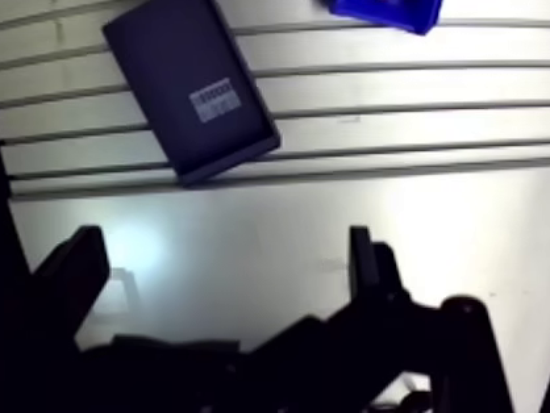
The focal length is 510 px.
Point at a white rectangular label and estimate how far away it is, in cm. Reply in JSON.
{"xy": [213, 99], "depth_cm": 55.8}
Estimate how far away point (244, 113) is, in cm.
56.6
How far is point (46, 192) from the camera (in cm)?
59.9
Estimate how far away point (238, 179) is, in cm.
60.0
